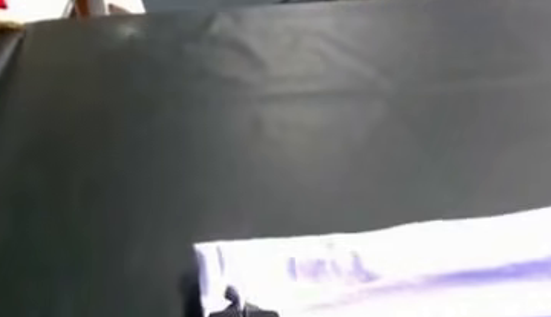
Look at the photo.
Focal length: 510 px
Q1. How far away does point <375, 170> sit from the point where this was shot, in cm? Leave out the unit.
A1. 36.7

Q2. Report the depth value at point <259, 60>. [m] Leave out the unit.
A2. 0.494

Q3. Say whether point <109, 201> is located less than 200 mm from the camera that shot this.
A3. nope

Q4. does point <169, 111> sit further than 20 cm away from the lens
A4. yep

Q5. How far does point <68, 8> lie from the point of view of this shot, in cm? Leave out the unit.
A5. 66.1

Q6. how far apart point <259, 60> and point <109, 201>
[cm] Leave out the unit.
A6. 22.4

